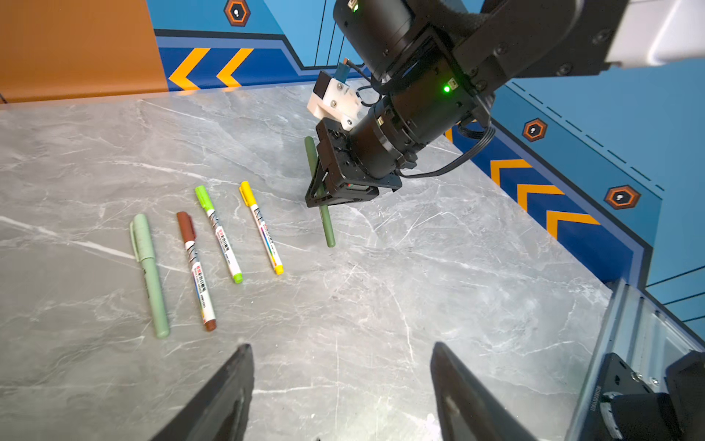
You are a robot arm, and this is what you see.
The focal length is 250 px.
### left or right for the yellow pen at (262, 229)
left

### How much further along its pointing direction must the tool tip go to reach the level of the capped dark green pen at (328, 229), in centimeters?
about 21.5 centimeters

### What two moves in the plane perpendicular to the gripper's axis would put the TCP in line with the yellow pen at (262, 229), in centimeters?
left: 10.6 centimeters / down: 7.0 centimeters

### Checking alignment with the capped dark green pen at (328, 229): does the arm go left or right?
left

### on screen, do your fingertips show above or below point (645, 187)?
below

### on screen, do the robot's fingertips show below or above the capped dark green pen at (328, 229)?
below

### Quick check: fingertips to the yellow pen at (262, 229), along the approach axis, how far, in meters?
about 0.217 meters

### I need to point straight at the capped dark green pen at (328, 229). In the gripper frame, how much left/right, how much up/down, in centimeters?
left: 2.1 centimeters / down: 6.9 centimeters

